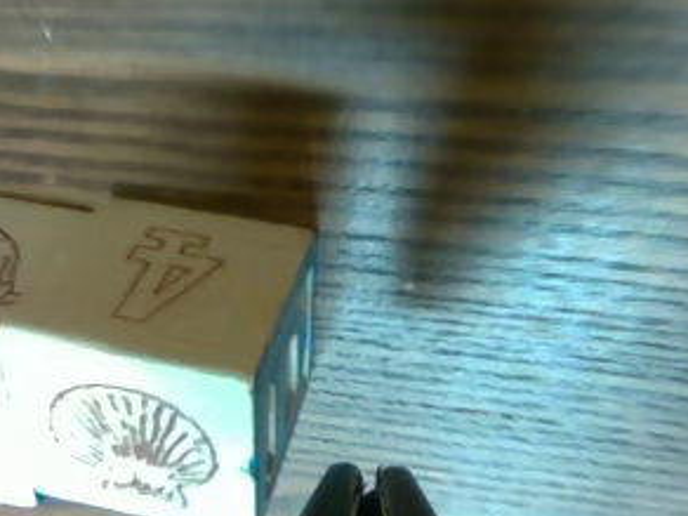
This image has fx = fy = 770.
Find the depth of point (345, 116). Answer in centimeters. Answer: 9.5
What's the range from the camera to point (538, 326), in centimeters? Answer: 10.8
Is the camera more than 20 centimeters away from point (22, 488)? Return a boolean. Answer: false
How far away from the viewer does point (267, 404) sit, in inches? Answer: 3.6
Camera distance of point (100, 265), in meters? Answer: 0.097
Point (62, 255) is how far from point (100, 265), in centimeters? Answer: 0.6
